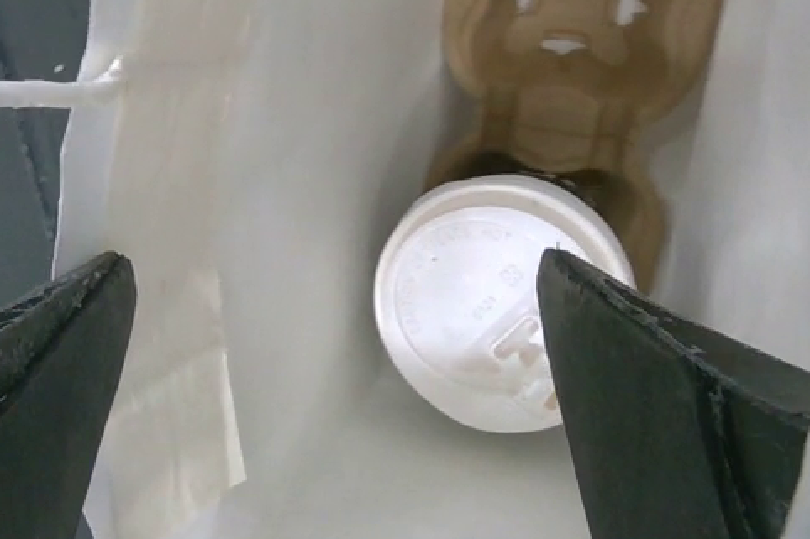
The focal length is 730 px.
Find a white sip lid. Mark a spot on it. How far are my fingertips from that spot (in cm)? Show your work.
Where the fingertips would meet: at (335, 266), depth: about 14.9 cm
White sip lid: at (476, 232), depth: about 23.2 cm
Ahead = object depth - fingertip depth = 23.2 - 14.9 = 8.3 cm
Right of the fingertips: about 4.3 cm
Down from the fingertips: about 0.1 cm
Distance = sqrt(ahead^2 + right^2 + down^2) = sqrt(8.3^2 + 4.3^2 + 0.1^2) = 9.3 cm
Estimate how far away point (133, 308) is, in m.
0.147
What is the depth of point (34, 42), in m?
0.368
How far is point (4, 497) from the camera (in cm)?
9.2
